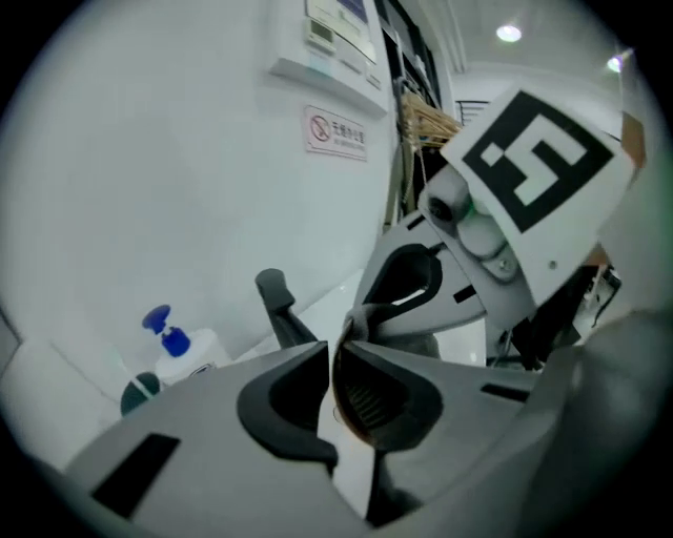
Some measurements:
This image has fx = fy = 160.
Distance of pixel [464, 257] from the lens?
a. 7.9 cm b. 5.1 cm c. 12.2 cm d. 18.8 cm
a

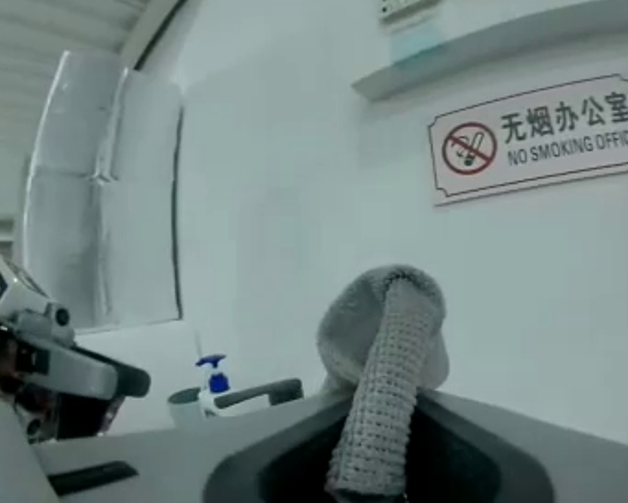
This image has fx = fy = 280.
Distance of pixel [221, 58] from the lens?
a. 34.0 cm b. 69.0 cm
b

